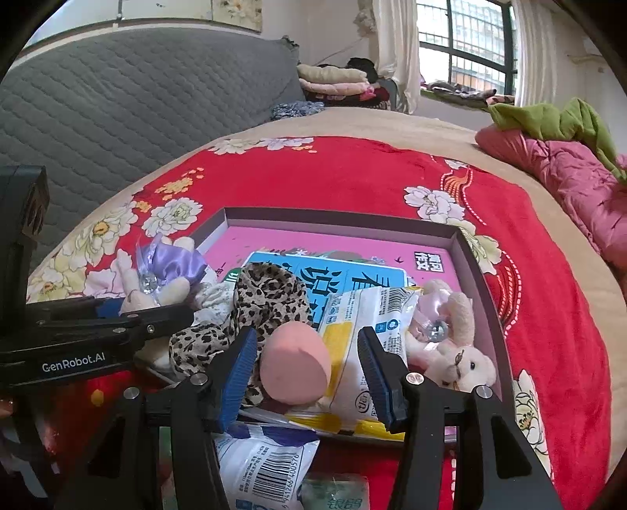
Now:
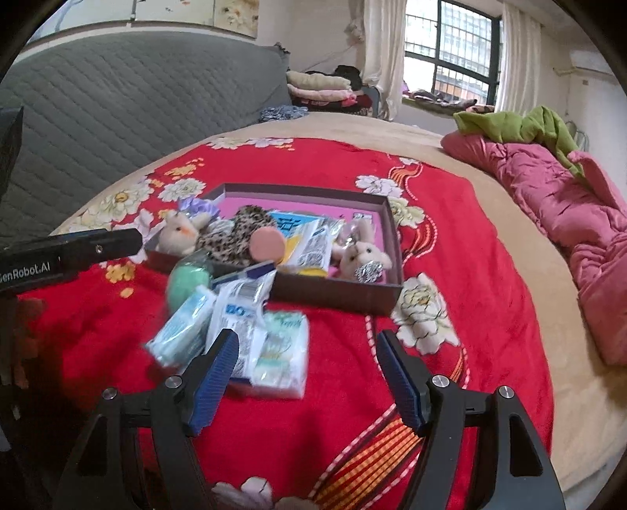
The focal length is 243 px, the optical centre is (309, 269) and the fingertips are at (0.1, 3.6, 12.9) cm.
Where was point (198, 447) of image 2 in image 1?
out of view
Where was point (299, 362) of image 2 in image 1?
out of view
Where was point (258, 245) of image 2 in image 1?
[279, 377]
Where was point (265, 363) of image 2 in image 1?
out of view
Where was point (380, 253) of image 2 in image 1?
[486, 362]
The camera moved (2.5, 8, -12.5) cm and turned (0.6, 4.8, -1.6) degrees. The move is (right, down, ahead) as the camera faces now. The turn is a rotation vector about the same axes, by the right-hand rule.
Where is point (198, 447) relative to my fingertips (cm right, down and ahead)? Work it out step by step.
Same point in image 1: out of view, so can't triangulate
Depth by eye ≈ 13.3 cm
Right of the camera ≈ -8.5 cm
Down from the camera ≈ 13.5 cm
From the fingertips = (right, down, depth) − fingertips = (-8.5, 13.5, 13.3) − (0.1, 3.6, 12.9) = (-8.6, 9.9, 0.4) cm
Would closing now pinch that exact spot? no
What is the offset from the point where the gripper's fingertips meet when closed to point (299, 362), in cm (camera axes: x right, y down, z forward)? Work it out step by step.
Same point in image 1: out of view, so can't triangulate
Depth by eye ≈ 17.9 cm
Right of the camera ≈ -0.7 cm
Down from the camera ≈ 7.3 cm
From the fingertips = (right, down, depth) − fingertips = (-0.7, 7.3, 17.9) − (0.1, 3.6, 12.9) = (-0.8, 3.7, 5.0) cm
Would closing now pinch that exact spot? no
